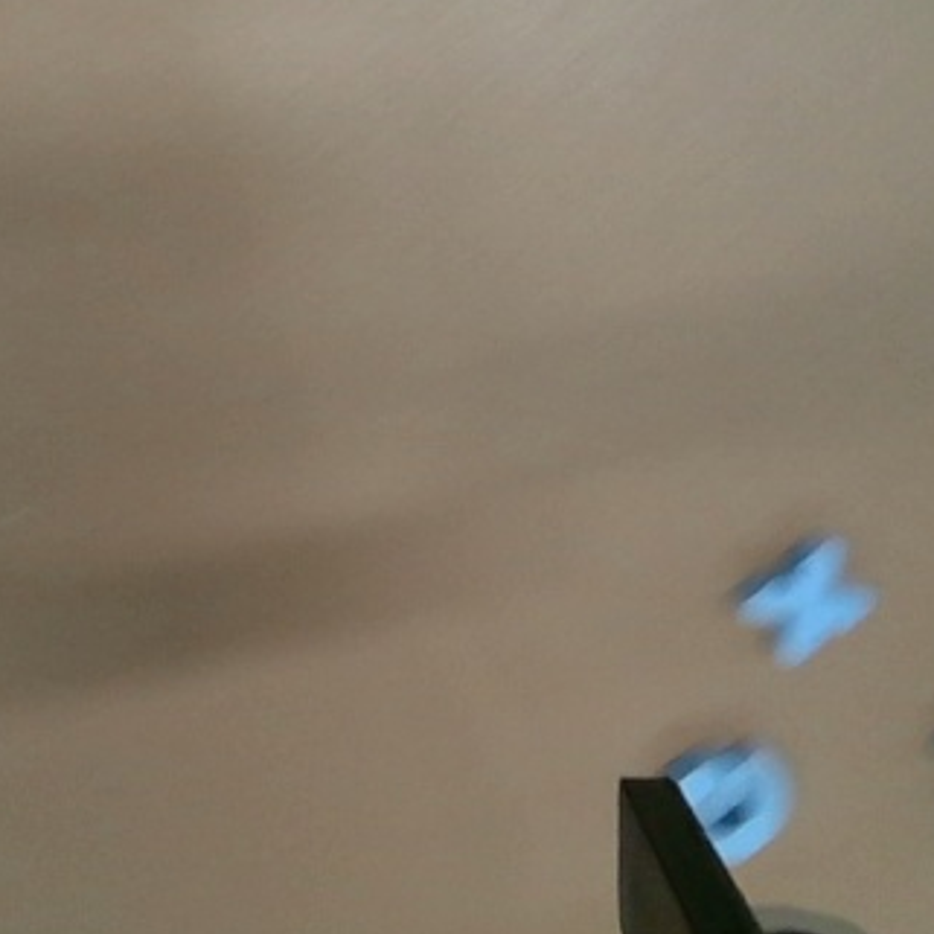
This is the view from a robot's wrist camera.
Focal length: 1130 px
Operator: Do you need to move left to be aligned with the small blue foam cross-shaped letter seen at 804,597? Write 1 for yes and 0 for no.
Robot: 0
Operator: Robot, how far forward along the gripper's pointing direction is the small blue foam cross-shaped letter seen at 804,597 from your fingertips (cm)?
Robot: 12.0cm
